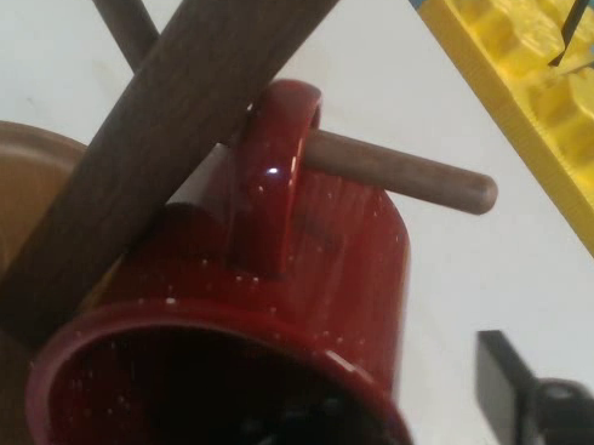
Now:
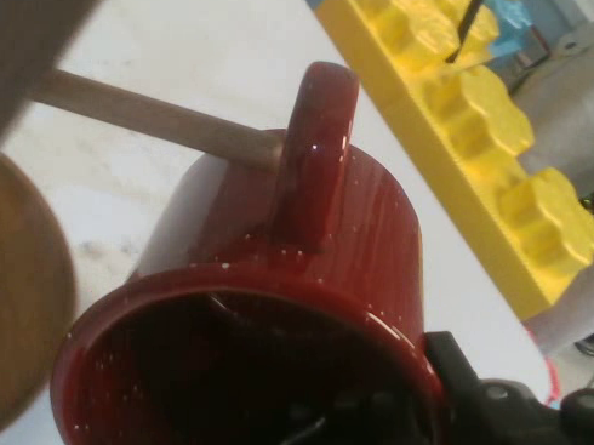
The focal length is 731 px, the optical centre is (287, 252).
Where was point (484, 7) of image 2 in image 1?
[588, 8]
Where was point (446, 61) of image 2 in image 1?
[550, 64]
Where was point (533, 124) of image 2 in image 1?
out of view
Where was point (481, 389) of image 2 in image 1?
on the gripper
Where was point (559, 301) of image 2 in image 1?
out of view
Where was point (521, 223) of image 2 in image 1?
out of view
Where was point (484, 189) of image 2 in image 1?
out of view
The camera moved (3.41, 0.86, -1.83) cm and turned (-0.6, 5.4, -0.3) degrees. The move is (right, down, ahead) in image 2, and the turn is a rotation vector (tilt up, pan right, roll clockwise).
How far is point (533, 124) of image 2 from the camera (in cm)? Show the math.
Same point in image 1: out of view, so can't triangulate
Depth by eye ≈ 112.9 cm
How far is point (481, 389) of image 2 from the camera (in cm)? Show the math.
Same point in image 1: it moves with the camera, so can't triangulate
Depth by eye ≈ 14.0 cm
